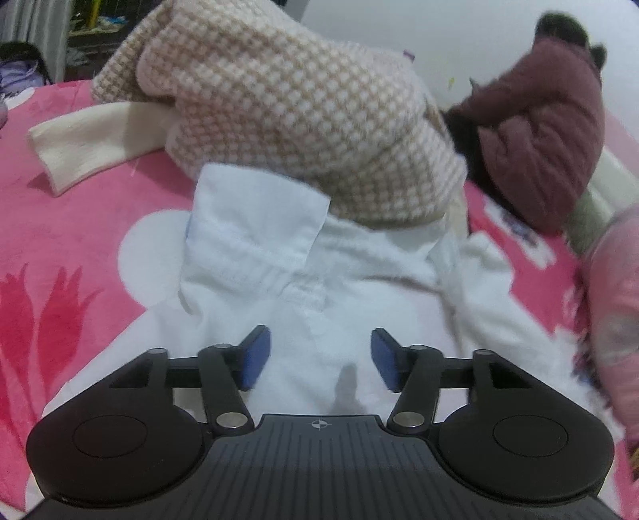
Which of these is closer to the viewer: the white shirt at (360, 304) or the spot at pixel (265, 424)?
The spot at pixel (265, 424)
How far off is the pink floral blanket at (80, 224) from whoever took this picture, in centimeters?
17.7 centimeters
Depth of the checked knit sweater at (288, 120) from the viewer, in centimeters?
19.8 centimeters
Estimate how far from the lens the spot at pixel (278, 130) is. In centimeters, please.
20.8 centimeters
The spot at pixel (558, 223) and the spot at pixel (120, 313): which of them is farther from the lens?
The spot at pixel (558, 223)
What's the length of the vector from the checked knit sweater at (288, 120) to the pink floral blanket at (80, 224), in centimeters?
18.4 centimeters
In this picture, how far from the camera is the spot at pixel (528, 105), in centimeters?
55.0 centimeters
